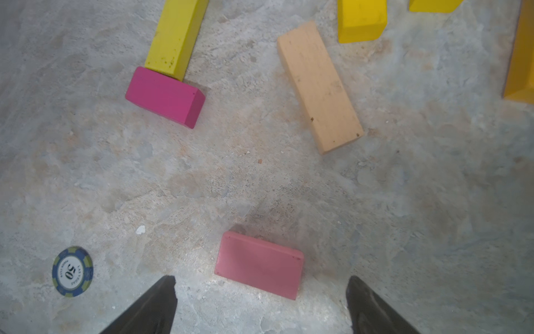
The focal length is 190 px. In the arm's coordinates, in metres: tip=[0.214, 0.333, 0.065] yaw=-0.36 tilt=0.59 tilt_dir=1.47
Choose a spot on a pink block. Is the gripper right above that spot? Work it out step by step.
Pink block: pixel (264, 265)
Spot straight below the gripper: (268, 259)
Error right in the picture ≈ -0.003 m
Error up in the picture ≈ -0.003 m
Picture right, in the arm's axes = (cos(yaw), sin(yaw)) = (cos(-0.36), sin(-0.36)) = (0.936, -0.352)
Picture up, in the arm's axes = (-sin(yaw), cos(yaw)) = (0.352, 0.936)
Move = error right × picture right + error up × picture up = -0.003 × (0.936, -0.352) + (-0.003) × (0.352, 0.936) = (-0.004, -0.002) m
Goal = tip + move = (0.214, 0.333) + (-0.004, -0.002) = (0.210, 0.331) m
Length of the move = √((-0.004)² + (-0.002)²) = 0.004 m
Lined up (within 0.02 m)? 0.004 < 0.02, so yes
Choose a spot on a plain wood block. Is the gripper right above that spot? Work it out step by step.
Plain wood block: pixel (306, 61)
Spot straight below the gripper: (268, 259)
Error right in the picture ≈ 0.028 m
Error up in the picture ≈ 0.135 m
Picture right, in the arm's axes = (cos(yaw), sin(yaw)) = (cos(-0.36), sin(-0.36)) = (0.936, -0.352)
Picture up, in the arm's axes = (-sin(yaw), cos(yaw)) = (0.352, 0.936)
Move = error right × picture right + error up × picture up = 0.028 × (0.936, -0.352) + 0.135 × (0.352, 0.936) = (0.074, 0.117) m
Goal = tip + move = (0.214, 0.333) + (0.074, 0.117) = (0.288, 0.450) m
Length of the move = √(0.074² + 0.117²) = 0.138 m
Lined up (within 0.02 m)? 0.138 ≥ 0.02, so no
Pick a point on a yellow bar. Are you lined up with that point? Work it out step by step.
Yellow bar: pixel (362, 15)
Spot straight below the gripper: (268, 259)
Error right in the picture ≈ 0.068 m
Error up in the picture ≈ 0.163 m
Picture right, in the arm's axes = (cos(yaw), sin(yaw)) = (cos(-0.36), sin(-0.36)) = (0.936, -0.352)
Picture up, in the arm's axes = (-sin(yaw), cos(yaw)) = (0.352, 0.936)
Move = error right × picture right + error up × picture up = 0.068 × (0.936, -0.352) + 0.163 × (0.352, 0.936) = (0.121, 0.129) m
Goal = tip + move = (0.214, 0.333) + (0.121, 0.129) = (0.335, 0.462) m
Length of the move = √(0.121² + 0.129²) = 0.177 m
Lined up (within 0.02 m)? 0.177 ≥ 0.02, so no
